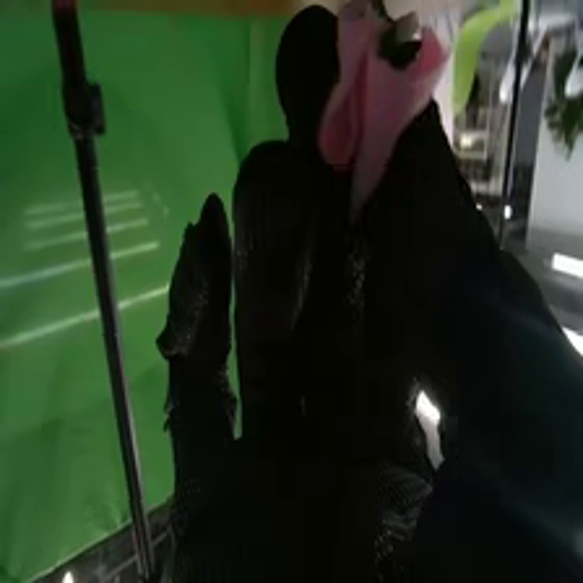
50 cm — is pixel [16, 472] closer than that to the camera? no
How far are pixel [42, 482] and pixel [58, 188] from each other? A string stretched from pixel [42, 482] to pixel [58, 188] would measure 60 cm.
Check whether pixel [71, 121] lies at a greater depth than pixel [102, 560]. no
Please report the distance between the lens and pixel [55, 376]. Pixel [55, 376] sits 103 cm from the camera.
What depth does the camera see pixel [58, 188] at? Pixel [58, 188] is at a depth of 95 cm.
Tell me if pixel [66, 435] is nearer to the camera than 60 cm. no
